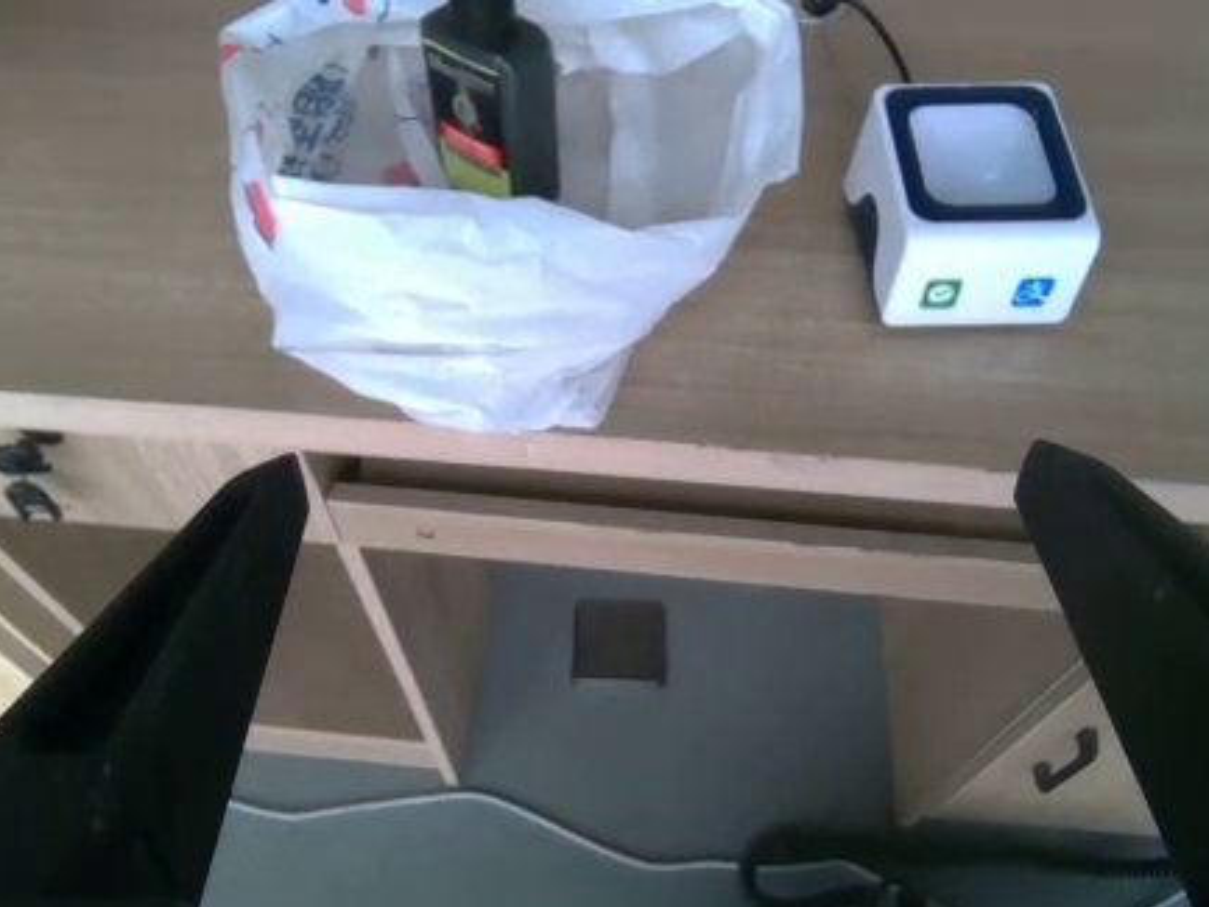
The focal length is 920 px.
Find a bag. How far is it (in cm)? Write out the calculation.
Pixel: (470, 302)
Opposite edges: (233, 214), (746, 214)
Size in the image = 746 - 233 = 513 px
True size ≈ 22.9 cm
Distance from the camera = focal length × true size / size in the image = 920 × 22.9 / 513 = 41.1 cm
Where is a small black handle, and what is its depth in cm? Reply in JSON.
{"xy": [1048, 777], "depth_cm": 80.0}
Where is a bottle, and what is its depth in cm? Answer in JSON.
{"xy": [490, 54], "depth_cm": 41.9}
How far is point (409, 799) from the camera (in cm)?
104.0
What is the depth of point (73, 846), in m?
0.074
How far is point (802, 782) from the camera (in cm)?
104.8
